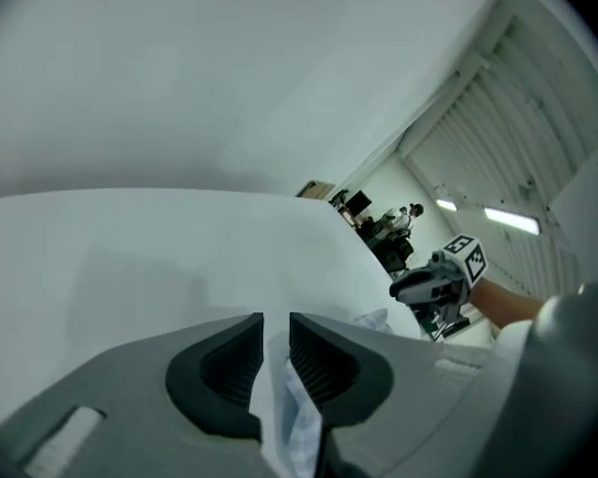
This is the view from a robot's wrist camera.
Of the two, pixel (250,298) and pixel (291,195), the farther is pixel (291,195).
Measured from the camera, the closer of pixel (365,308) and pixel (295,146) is pixel (365,308).
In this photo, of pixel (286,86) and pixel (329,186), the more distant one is pixel (329,186).
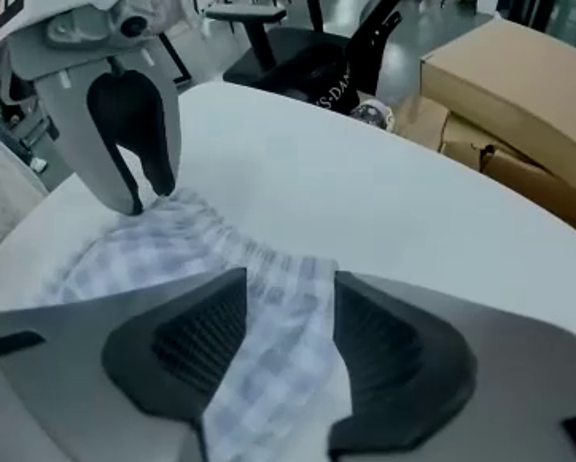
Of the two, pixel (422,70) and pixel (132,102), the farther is pixel (422,70).
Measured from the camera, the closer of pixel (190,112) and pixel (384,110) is pixel (190,112).
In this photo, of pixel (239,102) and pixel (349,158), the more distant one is pixel (239,102).
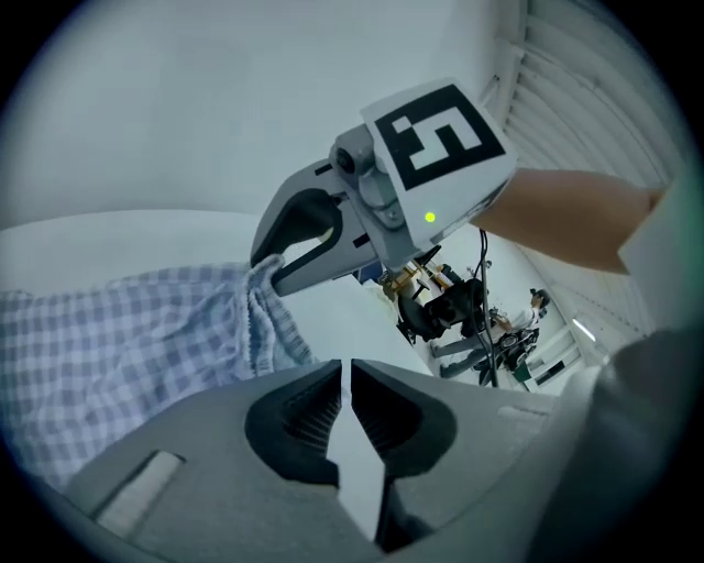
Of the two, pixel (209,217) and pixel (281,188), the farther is pixel (209,217).
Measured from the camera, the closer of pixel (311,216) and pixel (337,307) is pixel (311,216).
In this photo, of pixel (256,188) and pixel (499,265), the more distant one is pixel (499,265).
